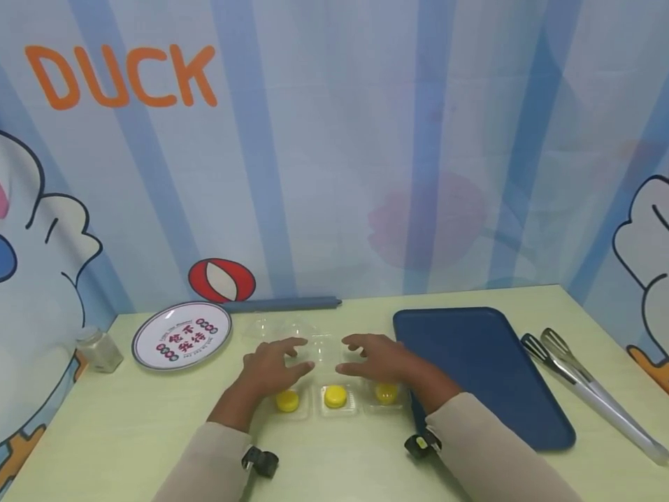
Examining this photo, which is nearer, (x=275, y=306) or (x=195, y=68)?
(x=195, y=68)

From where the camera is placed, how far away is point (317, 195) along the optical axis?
65.2cm

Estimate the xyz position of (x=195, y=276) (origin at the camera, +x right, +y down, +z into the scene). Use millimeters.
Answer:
(-294, 60, 748)

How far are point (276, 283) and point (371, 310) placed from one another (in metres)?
0.212

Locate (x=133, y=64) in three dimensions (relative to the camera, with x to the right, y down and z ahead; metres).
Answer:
(-0.288, -0.295, 0.501)

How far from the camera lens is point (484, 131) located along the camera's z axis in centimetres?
63.0

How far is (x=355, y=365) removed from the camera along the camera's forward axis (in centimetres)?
56.7

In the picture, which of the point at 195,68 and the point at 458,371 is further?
the point at 458,371

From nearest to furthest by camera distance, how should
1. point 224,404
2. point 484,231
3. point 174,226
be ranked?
point 224,404, point 174,226, point 484,231

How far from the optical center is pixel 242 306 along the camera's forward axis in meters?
0.777

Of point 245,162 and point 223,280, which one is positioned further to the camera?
point 223,280

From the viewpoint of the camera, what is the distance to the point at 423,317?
745mm

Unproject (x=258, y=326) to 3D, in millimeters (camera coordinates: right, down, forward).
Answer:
(-156, 173, 734)

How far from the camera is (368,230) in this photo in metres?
0.707

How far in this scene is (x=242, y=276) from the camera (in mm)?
750

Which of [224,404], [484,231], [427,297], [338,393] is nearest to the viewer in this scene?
[224,404]

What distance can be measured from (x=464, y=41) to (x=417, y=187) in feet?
0.813

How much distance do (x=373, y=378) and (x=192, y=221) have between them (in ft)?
1.440

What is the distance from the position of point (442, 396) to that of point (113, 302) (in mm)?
684

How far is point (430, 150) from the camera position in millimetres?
630

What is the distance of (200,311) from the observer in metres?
0.769

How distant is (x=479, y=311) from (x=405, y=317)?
0.532 ft

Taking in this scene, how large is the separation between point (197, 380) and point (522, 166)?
2.406 feet
